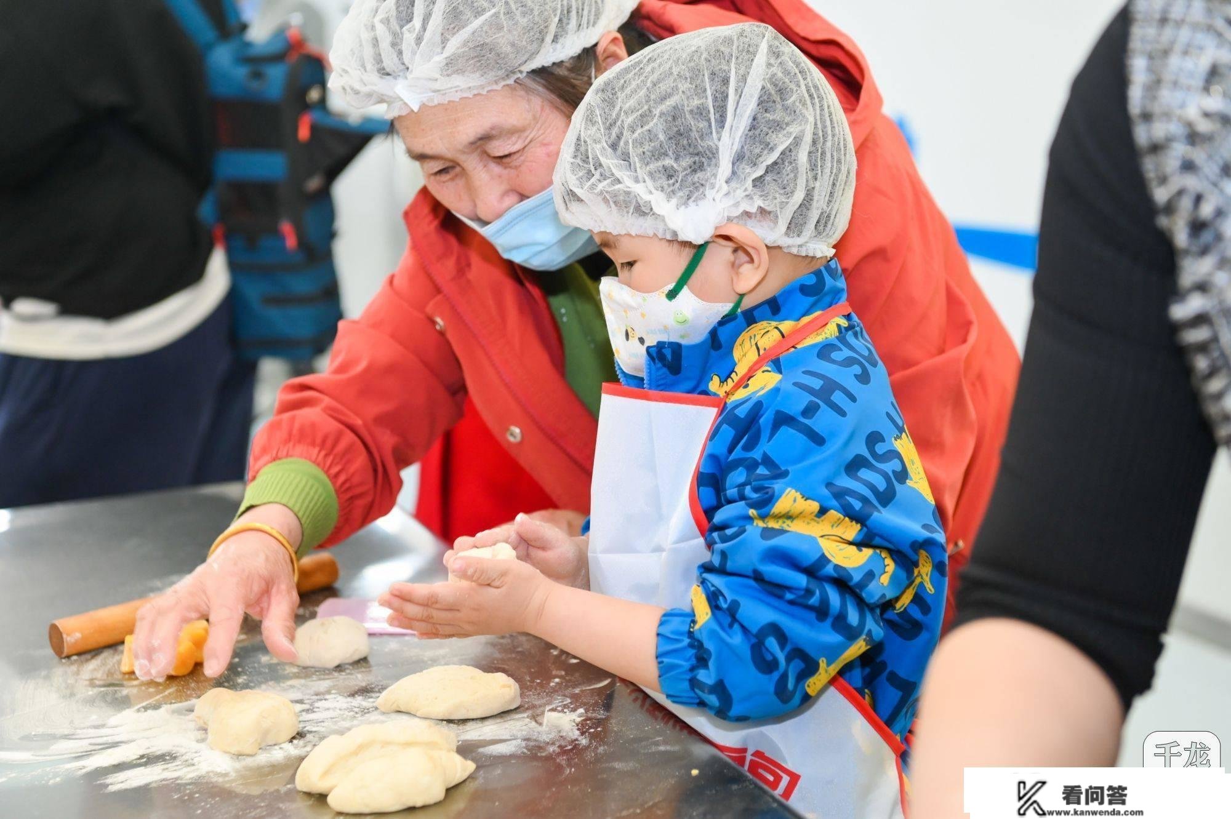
**Question:** distance the blue surgical mask at pixel (535, 235) and the flattened dough piece at pixel (367, 751)
a: 0.44 m b: 1.47 m c: 0.80 m
**Answer:** a

**Question:** distance the point at (396, 346) and the wooden rolling pin at pixel (125, 614)
a: 0.35 m b: 0.62 m c: 1.09 m
**Answer:** a

**Question:** Give the depth of the wooden rolling pin relative to the camera.
a: 0.78 m b: 1.30 m c: 0.46 m
**Answer:** b

